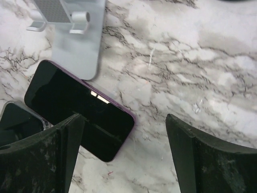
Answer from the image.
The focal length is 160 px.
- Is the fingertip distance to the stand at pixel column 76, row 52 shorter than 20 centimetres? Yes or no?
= yes
